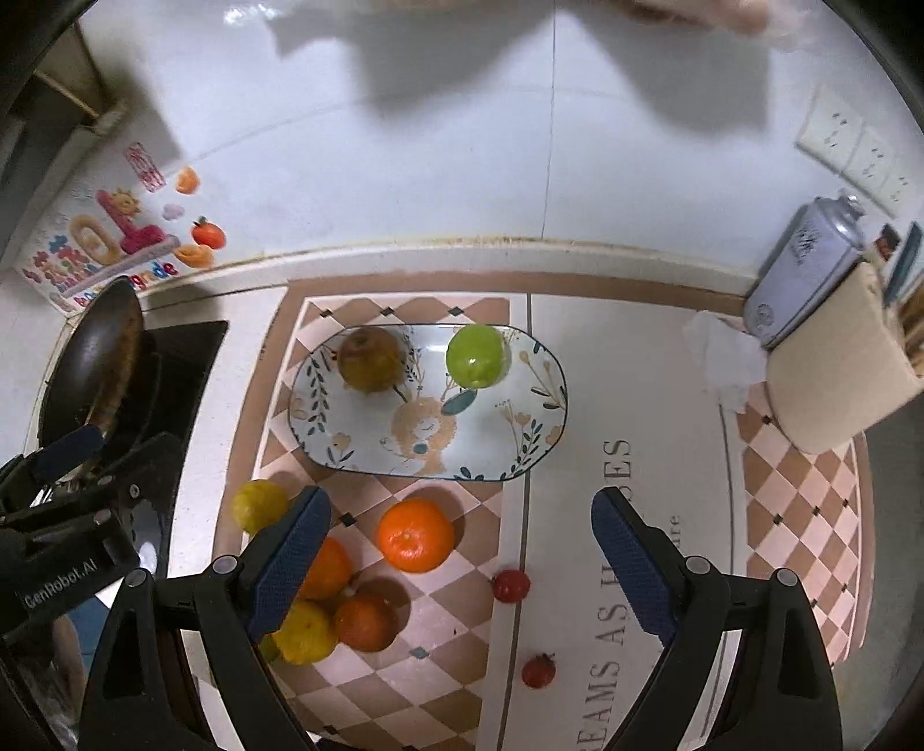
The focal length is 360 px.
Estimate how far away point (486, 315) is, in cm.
39.9
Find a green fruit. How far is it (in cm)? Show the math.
Location: (476, 358)
Endpoints: (475, 324), (475, 388)
Span in pixels = 388 - 324 = 64 px
Real span ≈ 5.9 cm
Depth = focal length · real span / span in pixels = 360 · 5.9 / 64 = 33.2 cm
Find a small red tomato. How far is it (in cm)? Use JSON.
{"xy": [511, 585], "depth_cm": 26.0}
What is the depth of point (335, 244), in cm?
40.8
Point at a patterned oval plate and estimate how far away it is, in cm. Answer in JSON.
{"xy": [428, 426], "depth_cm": 34.3}
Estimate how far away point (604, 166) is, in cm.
27.7
